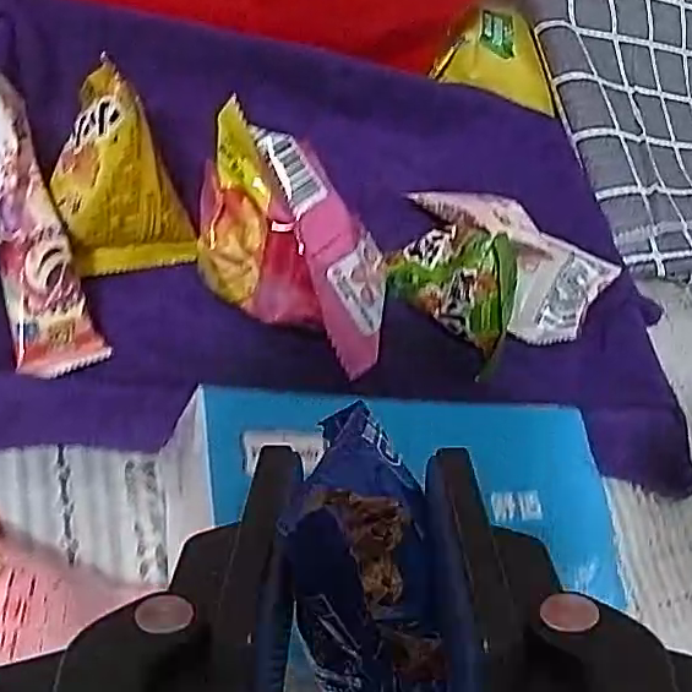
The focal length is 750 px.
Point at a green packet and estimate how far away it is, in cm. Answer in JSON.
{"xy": [458, 271], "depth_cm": 33.1}
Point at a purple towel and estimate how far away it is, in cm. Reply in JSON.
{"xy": [390, 132], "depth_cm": 42.1}
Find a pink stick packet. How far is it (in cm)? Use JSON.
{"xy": [16, 603], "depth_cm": 19.5}
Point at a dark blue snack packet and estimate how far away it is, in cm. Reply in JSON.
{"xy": [357, 530], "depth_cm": 10.5}
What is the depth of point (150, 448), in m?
0.258
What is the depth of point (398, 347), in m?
0.339
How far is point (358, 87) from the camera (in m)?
0.402
